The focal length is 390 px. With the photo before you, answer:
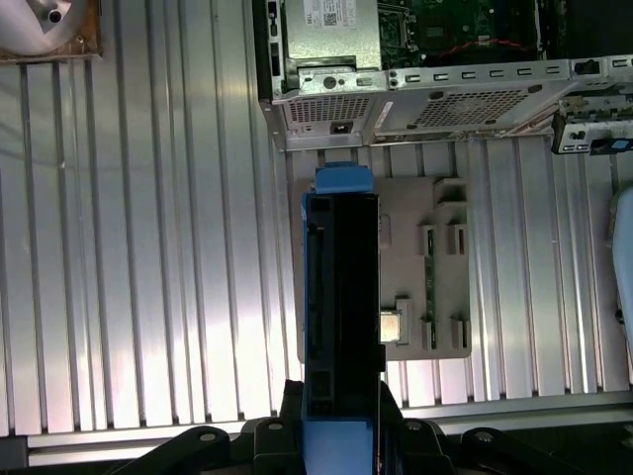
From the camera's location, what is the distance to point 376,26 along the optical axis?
31.8 cm

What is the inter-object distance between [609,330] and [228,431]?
481 mm

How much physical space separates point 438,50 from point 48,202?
1.649ft

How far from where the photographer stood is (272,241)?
47.3 centimetres

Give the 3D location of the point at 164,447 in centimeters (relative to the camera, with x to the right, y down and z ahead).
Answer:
(-3.8, 5.1, 9.7)

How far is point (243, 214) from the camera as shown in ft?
1.55

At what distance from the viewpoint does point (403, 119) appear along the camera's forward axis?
375 millimetres

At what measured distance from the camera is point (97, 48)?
0.47 m

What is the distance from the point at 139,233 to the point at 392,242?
304 mm

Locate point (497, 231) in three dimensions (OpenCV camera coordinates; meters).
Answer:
(0.220, -0.013, 0.475)

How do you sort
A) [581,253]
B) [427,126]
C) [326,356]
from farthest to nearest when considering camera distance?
[581,253] > [427,126] > [326,356]

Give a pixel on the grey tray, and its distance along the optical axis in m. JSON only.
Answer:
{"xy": [436, 288], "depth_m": 0.466}

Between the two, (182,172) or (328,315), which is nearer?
(328,315)

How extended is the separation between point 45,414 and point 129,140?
0.35m

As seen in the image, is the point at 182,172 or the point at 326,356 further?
the point at 182,172

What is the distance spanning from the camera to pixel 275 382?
472 millimetres

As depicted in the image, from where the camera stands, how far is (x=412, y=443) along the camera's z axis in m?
0.10

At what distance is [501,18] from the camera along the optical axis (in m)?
0.45
